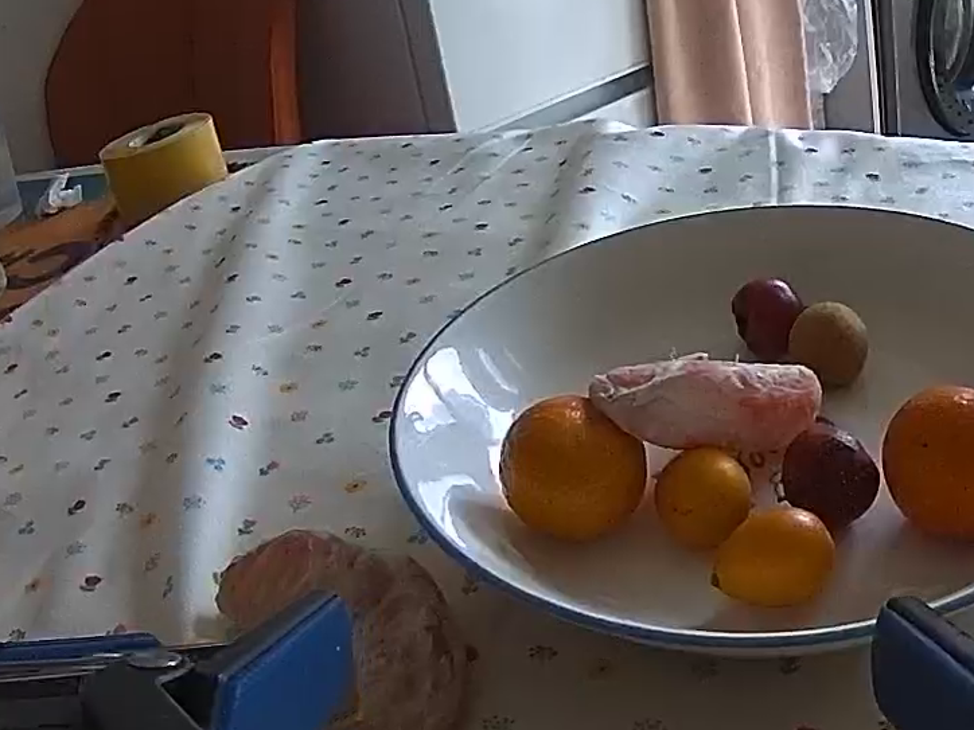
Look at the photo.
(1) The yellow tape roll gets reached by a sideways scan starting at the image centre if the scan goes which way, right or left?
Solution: left
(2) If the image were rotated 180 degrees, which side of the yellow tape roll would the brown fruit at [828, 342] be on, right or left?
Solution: left
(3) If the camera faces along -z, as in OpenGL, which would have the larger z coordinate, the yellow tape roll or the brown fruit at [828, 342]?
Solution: the brown fruit
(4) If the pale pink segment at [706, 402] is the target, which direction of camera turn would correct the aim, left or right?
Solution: right
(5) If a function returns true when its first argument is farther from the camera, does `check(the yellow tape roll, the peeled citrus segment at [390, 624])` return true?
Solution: yes
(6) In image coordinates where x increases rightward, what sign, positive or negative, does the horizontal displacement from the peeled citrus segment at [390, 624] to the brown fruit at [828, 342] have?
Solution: positive
